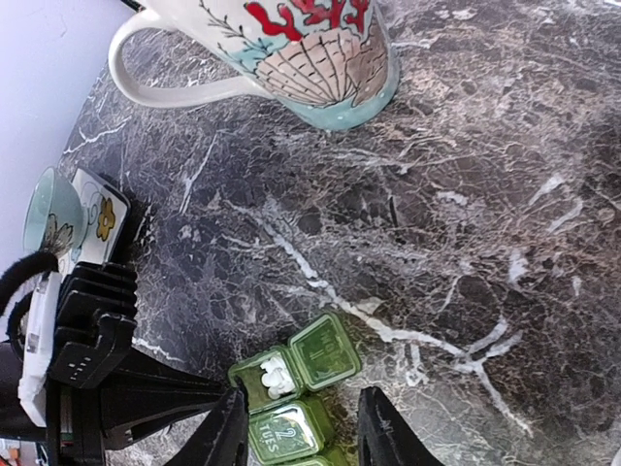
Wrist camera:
Q: I need to know which of the surface at x=132, y=97 and the surface at x=110, y=113 is farther from the camera.
A: The surface at x=110, y=113
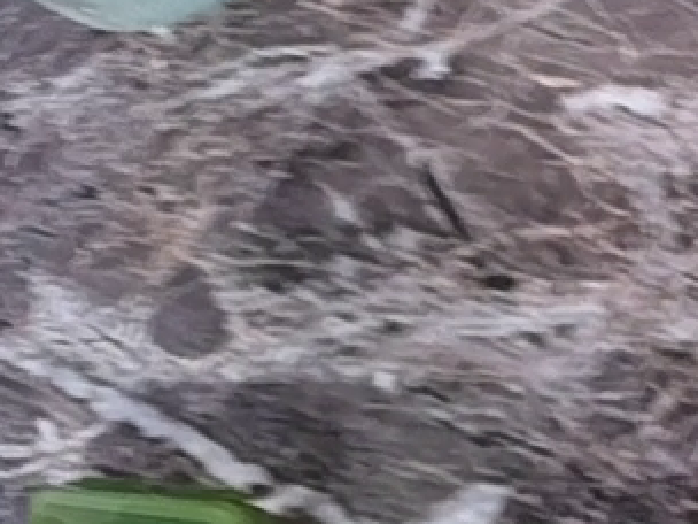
Q: I need to know which of the surface at x=361, y=65 and the surface at x=49, y=122 is farther from the camera.
A: The surface at x=49, y=122
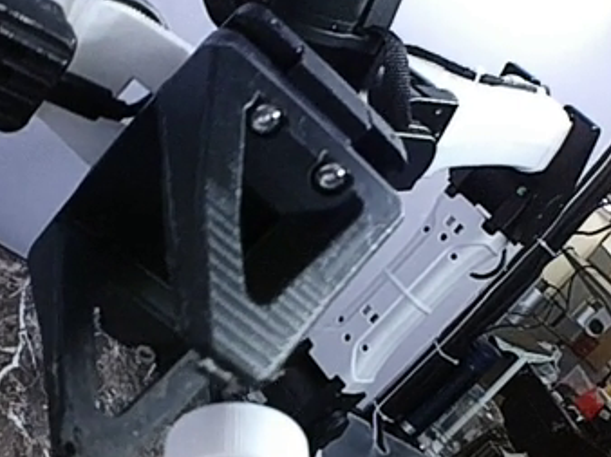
Q: I need to know which of the surface at x=259, y=356 and the surface at x=165, y=13 is farther from the camera.
A: The surface at x=165, y=13
